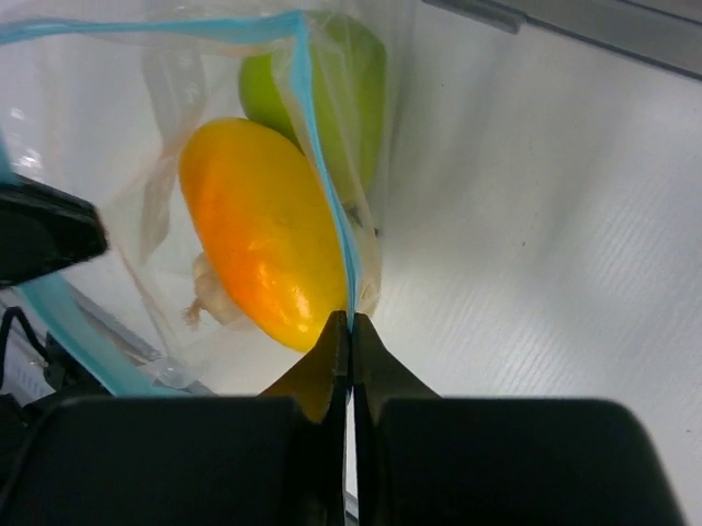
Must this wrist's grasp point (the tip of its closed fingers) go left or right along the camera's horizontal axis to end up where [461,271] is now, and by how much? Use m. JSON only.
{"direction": "right", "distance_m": 0.062}

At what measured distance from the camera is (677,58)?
185 mm

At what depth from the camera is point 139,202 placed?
0.349m

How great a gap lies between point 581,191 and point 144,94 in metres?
0.312

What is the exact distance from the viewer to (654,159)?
195 millimetres

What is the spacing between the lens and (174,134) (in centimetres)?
31.6

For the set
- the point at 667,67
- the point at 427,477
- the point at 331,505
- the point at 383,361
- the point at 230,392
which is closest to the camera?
the point at 427,477

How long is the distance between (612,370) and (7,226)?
256 millimetres

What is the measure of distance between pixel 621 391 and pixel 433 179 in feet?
0.486

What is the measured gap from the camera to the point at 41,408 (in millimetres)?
356

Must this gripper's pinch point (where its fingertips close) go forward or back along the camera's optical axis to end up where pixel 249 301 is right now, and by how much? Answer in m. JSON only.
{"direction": "forward", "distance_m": 0.025}

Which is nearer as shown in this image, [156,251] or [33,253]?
[33,253]

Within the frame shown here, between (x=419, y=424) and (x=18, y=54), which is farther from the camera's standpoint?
(x=18, y=54)

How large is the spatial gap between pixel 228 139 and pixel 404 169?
0.353 feet

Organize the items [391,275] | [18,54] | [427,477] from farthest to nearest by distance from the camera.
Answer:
[18,54] > [391,275] > [427,477]

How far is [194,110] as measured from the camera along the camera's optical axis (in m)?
0.300

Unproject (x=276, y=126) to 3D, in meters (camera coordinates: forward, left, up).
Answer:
(0.193, 0.035, 0.064)

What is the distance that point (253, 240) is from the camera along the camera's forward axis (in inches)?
6.53

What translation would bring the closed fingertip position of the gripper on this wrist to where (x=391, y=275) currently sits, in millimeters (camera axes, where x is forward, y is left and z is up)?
(114, -24, 15)

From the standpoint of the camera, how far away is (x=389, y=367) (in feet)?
0.316

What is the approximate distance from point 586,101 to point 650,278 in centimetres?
9.0

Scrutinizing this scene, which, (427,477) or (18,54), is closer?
(427,477)

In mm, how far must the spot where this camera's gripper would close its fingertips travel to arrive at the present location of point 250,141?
86

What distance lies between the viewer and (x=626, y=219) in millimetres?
204

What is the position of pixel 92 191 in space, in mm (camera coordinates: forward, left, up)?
(376, 232, 68)

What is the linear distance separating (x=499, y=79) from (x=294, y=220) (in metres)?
0.134

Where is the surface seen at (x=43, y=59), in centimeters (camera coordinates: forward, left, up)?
(37.3, 27.4, 18.3)
